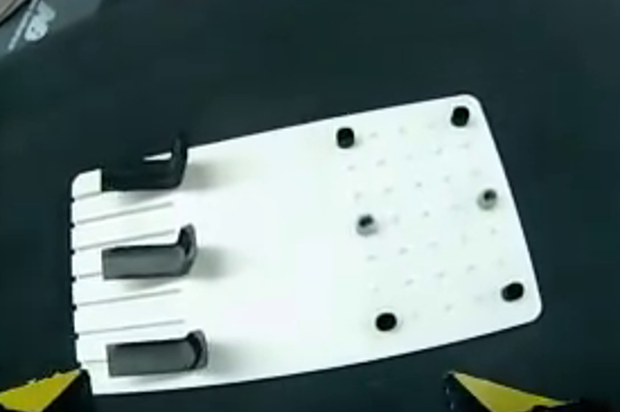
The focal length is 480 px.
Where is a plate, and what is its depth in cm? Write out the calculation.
Pixel: (305, 235)
Edges: (269, 132), (317, 370)
Size in the image = √((317 - 269)² + (370 - 132)²) = 243 px
Physical size ≈ 15.8 cm
Depth = focal length · physical size / size in the image = 480 · 15.8 / 243 = 31.2 cm
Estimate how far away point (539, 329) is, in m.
0.25
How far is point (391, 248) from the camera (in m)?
0.28
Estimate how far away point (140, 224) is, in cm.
31.4
